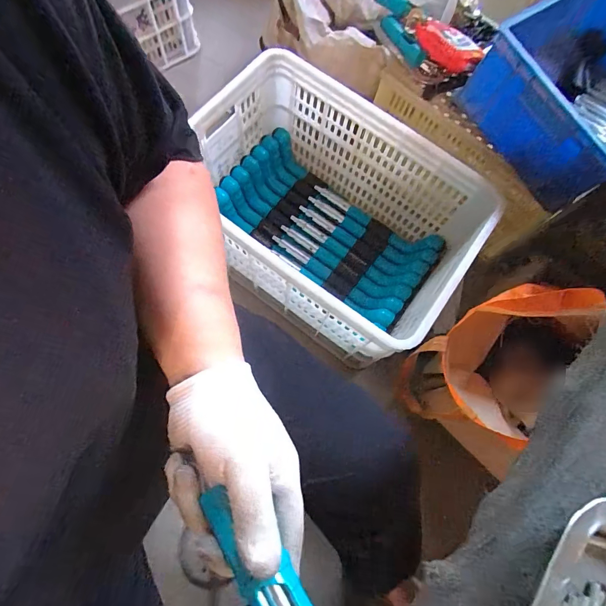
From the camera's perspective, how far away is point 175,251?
0.856 ft

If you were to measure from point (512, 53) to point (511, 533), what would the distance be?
2.145 feet

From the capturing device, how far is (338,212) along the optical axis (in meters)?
0.882

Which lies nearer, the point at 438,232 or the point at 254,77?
the point at 254,77

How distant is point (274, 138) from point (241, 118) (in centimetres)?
11.0

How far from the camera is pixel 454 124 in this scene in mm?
747

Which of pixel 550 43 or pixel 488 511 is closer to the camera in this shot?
pixel 488 511

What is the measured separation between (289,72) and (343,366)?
0.593 m

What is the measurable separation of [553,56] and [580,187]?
0.331 m

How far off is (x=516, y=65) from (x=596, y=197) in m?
0.295

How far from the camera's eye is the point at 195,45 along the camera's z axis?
1.056 meters

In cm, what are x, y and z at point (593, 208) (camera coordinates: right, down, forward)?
(55.0, -18.0, 69.4)

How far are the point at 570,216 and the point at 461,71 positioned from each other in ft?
1.160

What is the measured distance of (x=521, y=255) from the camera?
82.8 centimetres

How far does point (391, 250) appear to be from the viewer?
89.8 centimetres

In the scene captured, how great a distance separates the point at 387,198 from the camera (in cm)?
83.4

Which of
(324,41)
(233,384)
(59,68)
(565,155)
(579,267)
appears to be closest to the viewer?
(59,68)

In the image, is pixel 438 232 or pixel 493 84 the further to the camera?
pixel 438 232

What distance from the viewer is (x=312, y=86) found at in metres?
0.705

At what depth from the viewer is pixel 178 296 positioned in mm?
255

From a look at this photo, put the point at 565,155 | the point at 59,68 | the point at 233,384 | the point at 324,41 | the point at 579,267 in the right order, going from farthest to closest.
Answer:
the point at 324,41 → the point at 579,267 → the point at 565,155 → the point at 233,384 → the point at 59,68

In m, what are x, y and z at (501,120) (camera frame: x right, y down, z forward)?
(0.358, -0.330, 0.662)

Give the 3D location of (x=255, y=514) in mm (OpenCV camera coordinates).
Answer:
(-26, 113, 196)
